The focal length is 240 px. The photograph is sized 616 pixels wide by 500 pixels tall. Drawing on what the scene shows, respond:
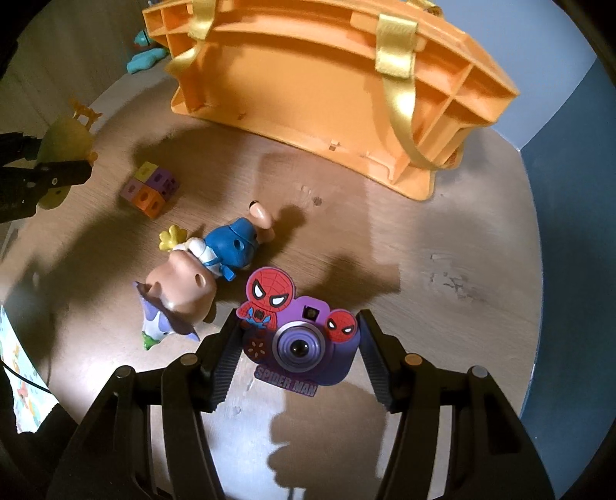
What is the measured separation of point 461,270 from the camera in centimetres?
16.9

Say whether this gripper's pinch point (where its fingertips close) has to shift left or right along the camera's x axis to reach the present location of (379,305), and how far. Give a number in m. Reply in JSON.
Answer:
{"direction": "right", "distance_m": 0.052}

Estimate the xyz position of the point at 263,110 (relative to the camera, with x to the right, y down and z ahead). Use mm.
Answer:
(-37, -133, 182)

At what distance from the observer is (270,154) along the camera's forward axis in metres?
0.187

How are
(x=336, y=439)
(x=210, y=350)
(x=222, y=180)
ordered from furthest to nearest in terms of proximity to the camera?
(x=222, y=180)
(x=336, y=439)
(x=210, y=350)

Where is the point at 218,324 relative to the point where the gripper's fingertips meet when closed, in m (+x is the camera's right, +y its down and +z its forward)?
(-0.060, 0.010, 0.019)

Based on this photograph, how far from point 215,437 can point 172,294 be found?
0.111 meters

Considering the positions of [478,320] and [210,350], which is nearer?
[210,350]

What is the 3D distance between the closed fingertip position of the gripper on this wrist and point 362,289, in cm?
5.3

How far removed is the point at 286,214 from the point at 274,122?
0.094 m

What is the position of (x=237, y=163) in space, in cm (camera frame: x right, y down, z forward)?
(-5.7, -8.0, 18.3)

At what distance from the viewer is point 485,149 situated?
0.213m

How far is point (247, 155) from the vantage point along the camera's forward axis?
0.186 metres

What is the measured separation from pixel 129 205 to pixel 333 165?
190mm

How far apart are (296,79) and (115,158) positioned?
0.215 meters

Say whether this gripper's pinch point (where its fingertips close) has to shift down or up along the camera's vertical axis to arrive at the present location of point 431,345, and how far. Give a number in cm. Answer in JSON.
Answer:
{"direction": "down", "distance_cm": 3.2}

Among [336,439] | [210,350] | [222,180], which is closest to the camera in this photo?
[210,350]

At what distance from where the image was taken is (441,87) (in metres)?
0.084

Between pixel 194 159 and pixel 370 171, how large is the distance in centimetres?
15.6

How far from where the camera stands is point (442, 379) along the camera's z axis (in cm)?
6.4

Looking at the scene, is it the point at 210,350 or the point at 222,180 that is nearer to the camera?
the point at 210,350

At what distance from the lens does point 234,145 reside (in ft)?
0.618

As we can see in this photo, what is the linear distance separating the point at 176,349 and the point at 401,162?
21.9 cm

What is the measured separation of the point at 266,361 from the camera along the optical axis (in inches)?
3.90

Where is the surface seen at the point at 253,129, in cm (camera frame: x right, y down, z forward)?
(-4.7, -11.7, 18.9)

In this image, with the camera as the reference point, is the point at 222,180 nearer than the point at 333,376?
No

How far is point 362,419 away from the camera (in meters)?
0.135
